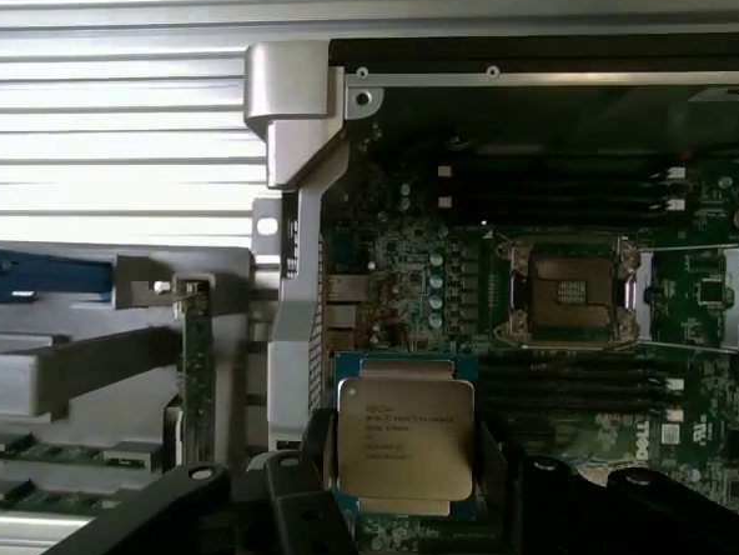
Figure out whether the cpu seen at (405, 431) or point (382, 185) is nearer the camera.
the cpu seen at (405, 431)
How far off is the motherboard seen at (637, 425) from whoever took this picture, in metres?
0.330 metres
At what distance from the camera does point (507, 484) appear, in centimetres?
10.8 centimetres
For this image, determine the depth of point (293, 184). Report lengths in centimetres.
20.5 centimetres
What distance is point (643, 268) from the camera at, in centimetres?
32.7 centimetres
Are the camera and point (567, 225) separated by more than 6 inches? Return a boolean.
true
